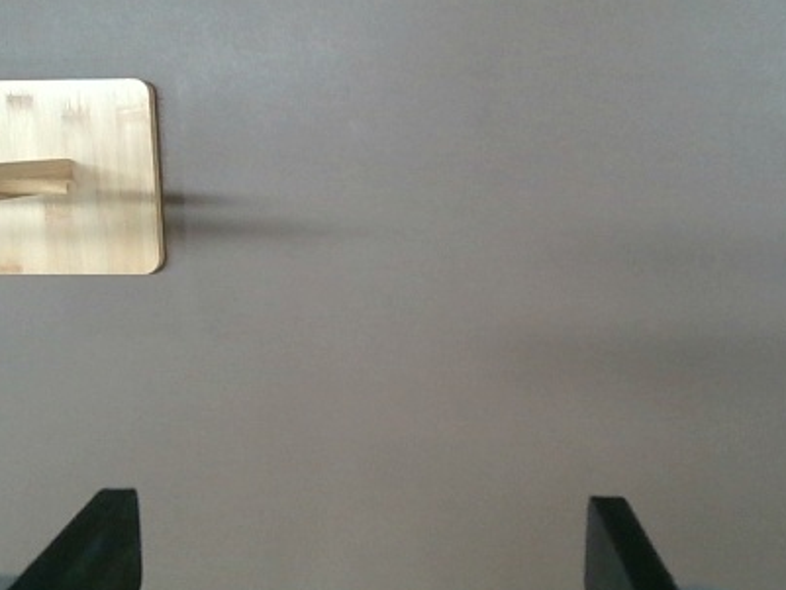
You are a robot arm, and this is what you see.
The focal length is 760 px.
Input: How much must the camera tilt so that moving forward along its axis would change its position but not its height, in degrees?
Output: about 77°
